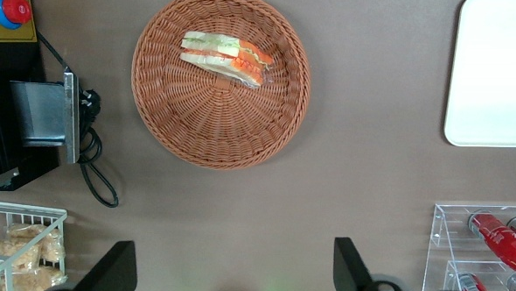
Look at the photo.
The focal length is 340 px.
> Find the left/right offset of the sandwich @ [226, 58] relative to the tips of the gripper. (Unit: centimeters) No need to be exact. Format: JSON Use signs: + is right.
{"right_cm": -6}
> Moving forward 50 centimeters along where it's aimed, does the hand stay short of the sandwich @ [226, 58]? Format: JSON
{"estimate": false}
